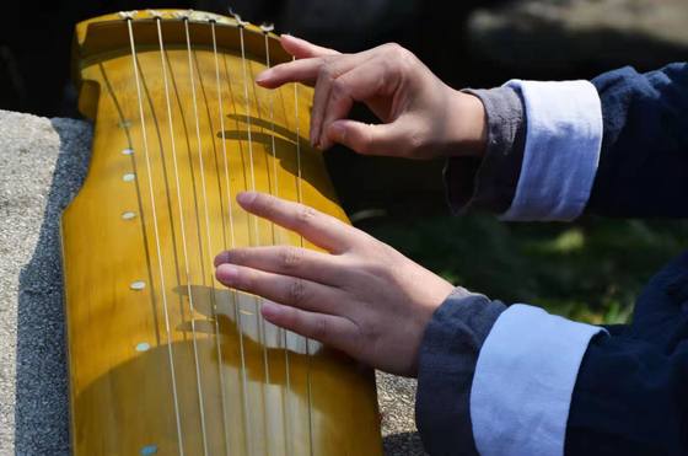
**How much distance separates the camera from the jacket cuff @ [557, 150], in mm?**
around 1281mm

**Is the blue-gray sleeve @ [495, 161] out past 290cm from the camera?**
no

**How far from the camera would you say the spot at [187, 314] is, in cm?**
around 111.4cm

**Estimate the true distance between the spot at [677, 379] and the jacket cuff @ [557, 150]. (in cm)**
around 29.9cm

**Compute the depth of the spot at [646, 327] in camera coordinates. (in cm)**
around 116.2cm

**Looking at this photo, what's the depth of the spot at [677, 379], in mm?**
around 1038mm

